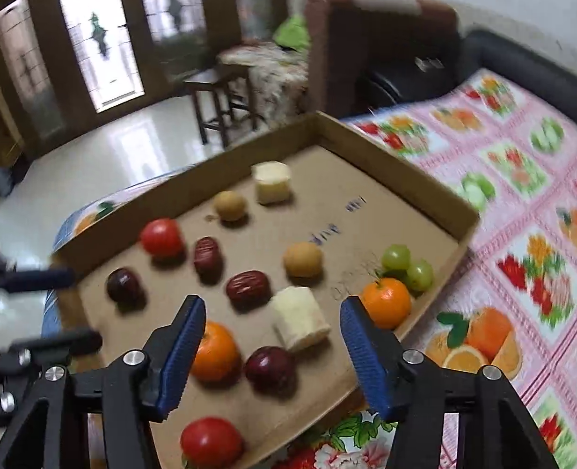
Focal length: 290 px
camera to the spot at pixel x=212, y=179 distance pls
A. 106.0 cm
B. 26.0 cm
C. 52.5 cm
B
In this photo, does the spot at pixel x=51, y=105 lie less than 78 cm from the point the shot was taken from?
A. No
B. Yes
A
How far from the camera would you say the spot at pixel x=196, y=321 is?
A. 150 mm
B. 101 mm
B
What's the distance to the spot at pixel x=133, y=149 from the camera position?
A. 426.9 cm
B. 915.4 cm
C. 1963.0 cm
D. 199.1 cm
D
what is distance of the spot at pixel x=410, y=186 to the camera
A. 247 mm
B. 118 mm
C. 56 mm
A
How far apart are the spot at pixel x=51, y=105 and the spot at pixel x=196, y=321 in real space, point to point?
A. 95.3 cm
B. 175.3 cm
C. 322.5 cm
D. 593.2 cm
C
